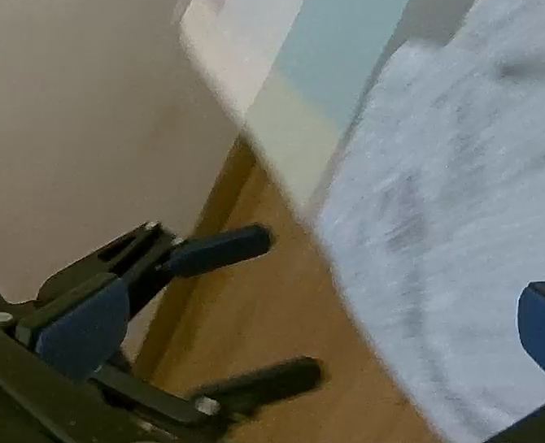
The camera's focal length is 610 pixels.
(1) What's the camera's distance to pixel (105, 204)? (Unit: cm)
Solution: Approx. 170.9 cm.
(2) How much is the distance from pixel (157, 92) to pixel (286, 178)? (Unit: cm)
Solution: Approx. 121.5 cm.
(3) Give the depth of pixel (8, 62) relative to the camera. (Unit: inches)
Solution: Approx. 56.7 in.
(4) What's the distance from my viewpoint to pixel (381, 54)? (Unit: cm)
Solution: Approx. 39.3 cm.
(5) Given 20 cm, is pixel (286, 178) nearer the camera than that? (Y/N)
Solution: N.
